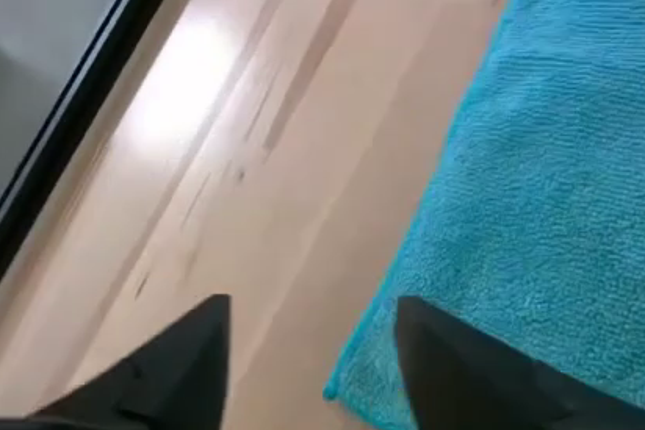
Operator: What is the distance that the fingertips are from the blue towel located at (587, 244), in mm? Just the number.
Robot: 111
